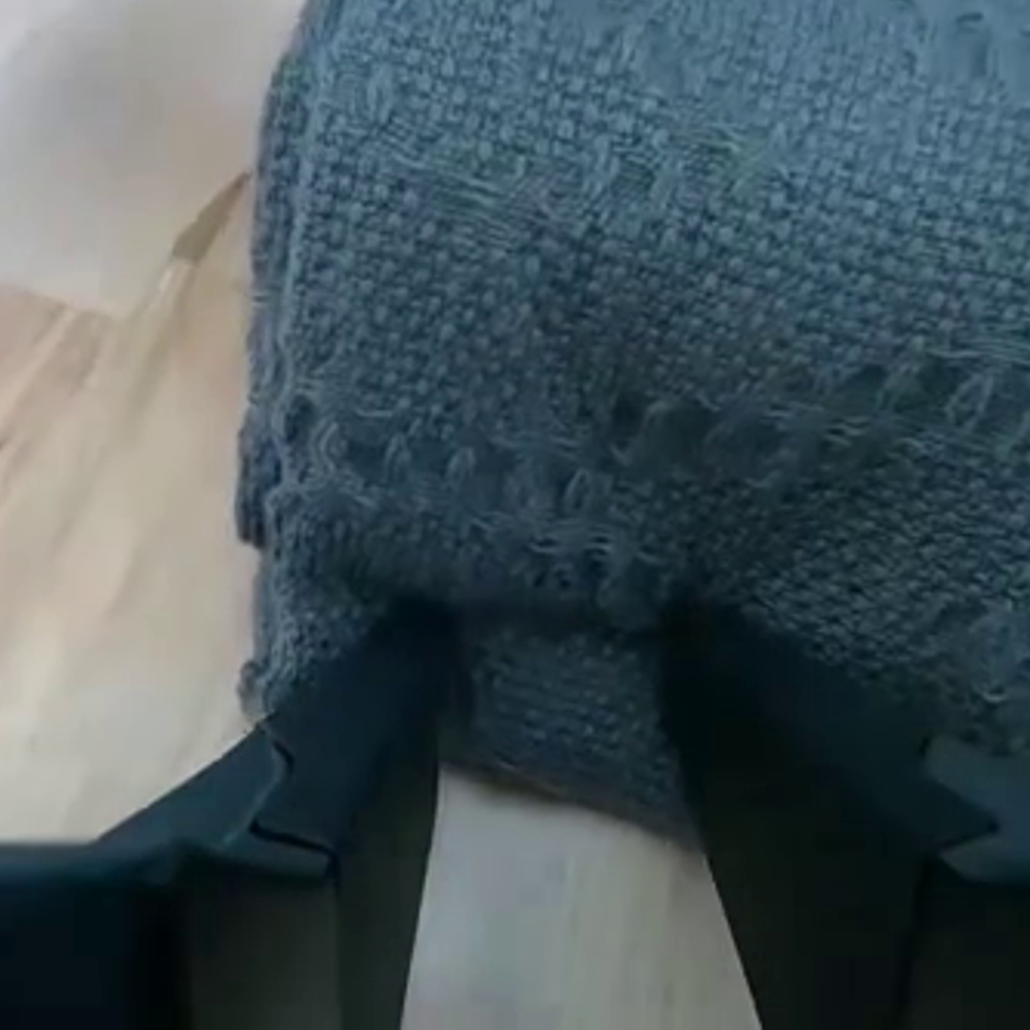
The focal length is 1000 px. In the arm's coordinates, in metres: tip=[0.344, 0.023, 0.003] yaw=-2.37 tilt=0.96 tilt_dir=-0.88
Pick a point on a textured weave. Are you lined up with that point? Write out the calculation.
Textured weave: at (855, 285)
Going straight down, the gripper lands at: (569, 658)
Gap right in the image ≈ 0.020 m
Gap up in the image ≈ 0.016 m
Image right, in the arm's axes = (cos(yaw), sin(yaw)) = (cos(-2.37), sin(-2.37)) = (-0.717, -0.697)
Image up, in the arm's axes = (-sin(yaw), cos(yaw)) = (0.697, -0.717)
Move = gap right × image right + gap up × image up = 0.020 × (-0.717, -0.697) + 0.016 × (0.697, -0.717) = (-0.003, -0.025) m
New position = tip + move = (0.344, 0.023) + (-0.003, -0.025) = (0.341, -0.002) m
Distance to move = √((-0.003)² + (-0.025)²) = 0.025 m
Lined up (within 0.02 m)? 0.025 ≥ 0.02, so no
